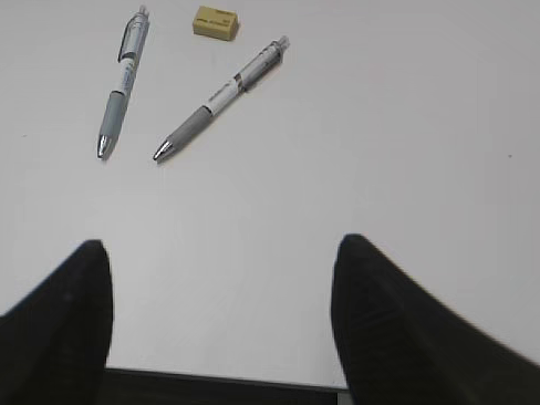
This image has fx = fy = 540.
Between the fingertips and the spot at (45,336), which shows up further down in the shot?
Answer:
In the shot, the spot at (45,336) appears further down.
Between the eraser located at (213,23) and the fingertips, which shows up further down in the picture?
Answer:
In the picture, the fingertips appear further down.
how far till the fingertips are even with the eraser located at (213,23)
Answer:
0.342m more.
